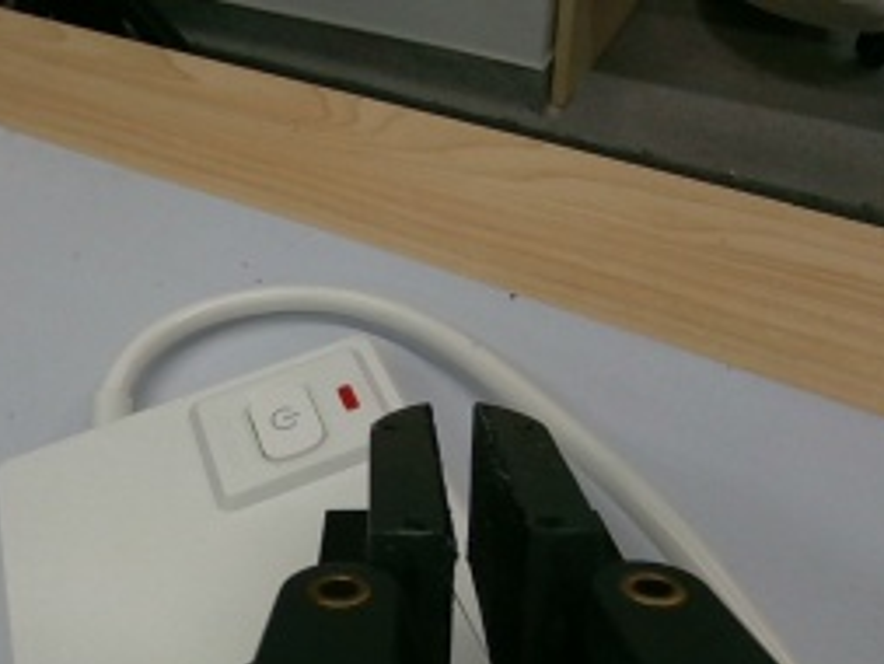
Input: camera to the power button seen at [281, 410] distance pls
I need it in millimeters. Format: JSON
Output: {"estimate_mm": 157}
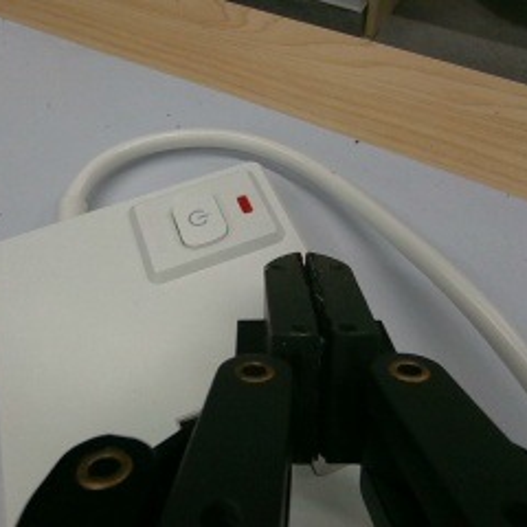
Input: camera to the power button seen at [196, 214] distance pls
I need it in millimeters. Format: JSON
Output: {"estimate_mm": 136}
